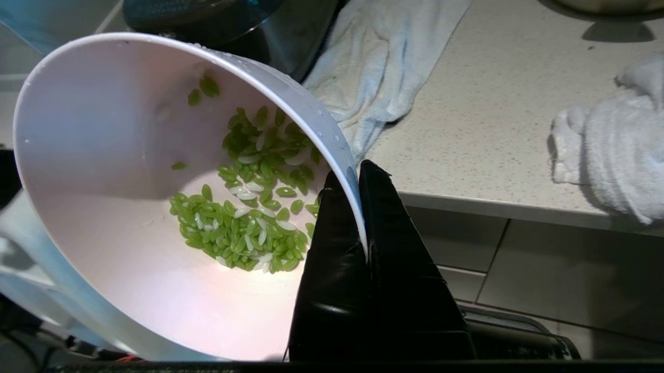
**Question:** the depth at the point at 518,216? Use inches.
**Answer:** 15.3 in

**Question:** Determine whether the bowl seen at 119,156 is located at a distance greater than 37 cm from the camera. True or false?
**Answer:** false

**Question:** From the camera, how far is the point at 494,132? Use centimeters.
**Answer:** 41.8 cm

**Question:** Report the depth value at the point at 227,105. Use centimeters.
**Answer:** 15.1 cm

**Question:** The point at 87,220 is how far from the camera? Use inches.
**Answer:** 6.0 in

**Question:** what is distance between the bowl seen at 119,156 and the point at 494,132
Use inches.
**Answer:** 16.0 in

